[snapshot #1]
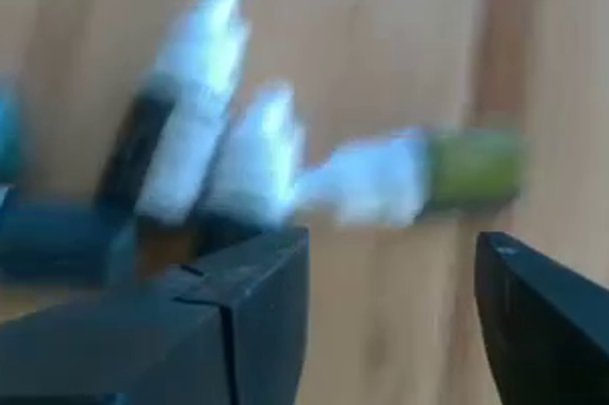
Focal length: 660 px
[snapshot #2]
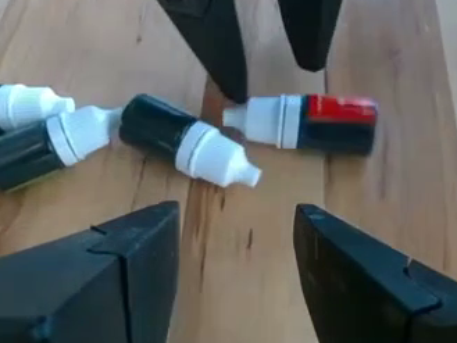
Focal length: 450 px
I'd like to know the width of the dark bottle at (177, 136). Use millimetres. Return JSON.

{"estimate_mm": 18}

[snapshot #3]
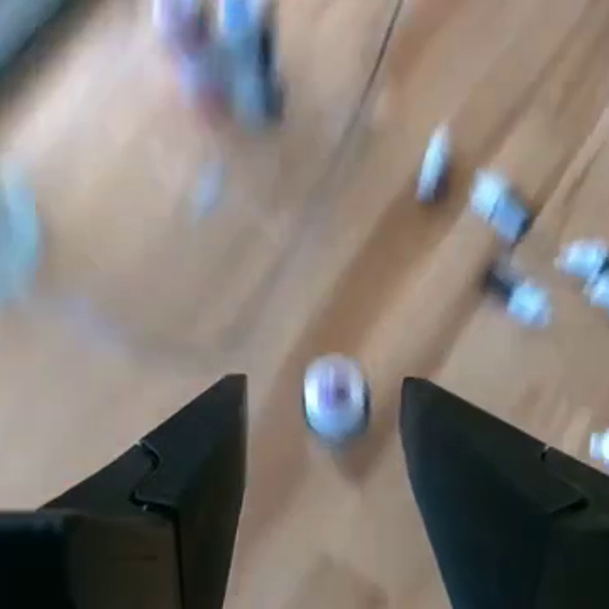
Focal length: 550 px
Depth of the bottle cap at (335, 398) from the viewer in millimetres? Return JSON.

{"estimate_mm": 343}

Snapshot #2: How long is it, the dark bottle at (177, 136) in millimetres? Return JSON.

{"estimate_mm": 51}

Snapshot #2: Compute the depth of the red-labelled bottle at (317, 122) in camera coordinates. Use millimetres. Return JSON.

{"estimate_mm": 147}

